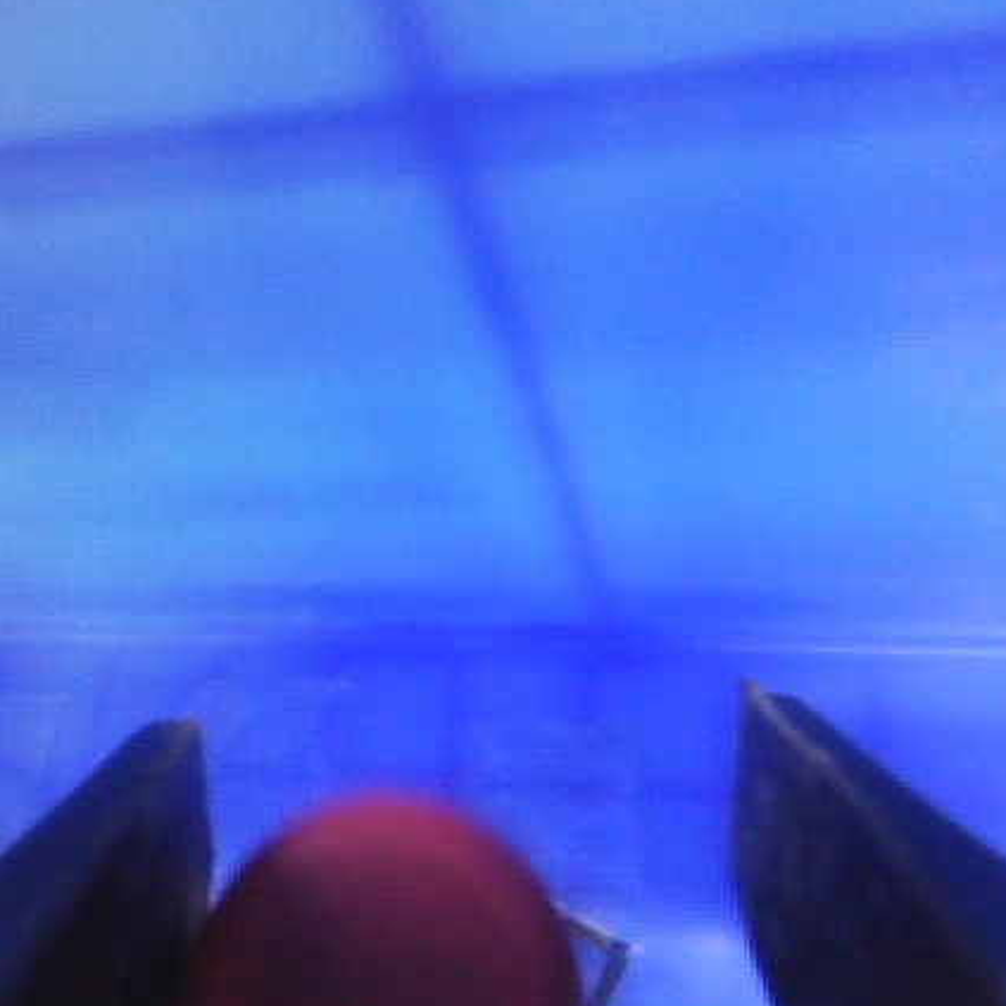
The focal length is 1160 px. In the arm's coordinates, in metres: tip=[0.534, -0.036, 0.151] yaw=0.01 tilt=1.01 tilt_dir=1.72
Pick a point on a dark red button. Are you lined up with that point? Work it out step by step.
Dark red button: pixel (384, 928)
Going straight down, the gripper lands at: (579, 961)
Offset right in the picture ≈ -0.005 m
Offset up in the picture ≈ -0.015 m, ignoring height (the point only appears above the landing spot because of the viewpoint)
Picture right, in the arm's axes = (cos(yaw), sin(yaw)) = (cos(0.01), sin(0.01)) = (1.000, 0.010)
Picture up, in the arm's axes = (-sin(yaw), cos(yaw)) = (-0.010, 1.000)
Move = offset right · picture right + offset up · picture up = -0.005 · (1.000, 0.010) + (-0.015) · (-0.010, 1.000) = (-0.005, -0.015) m
Goal = tip + move = (0.534, -0.036) + (-0.005, -0.015) = (0.529, -0.051) m
Length of the move = √((-0.005)² + (-0.015)²) = 0.016 m
Lined up (within 0.02 m)? 0.016 < 0.02, so yes
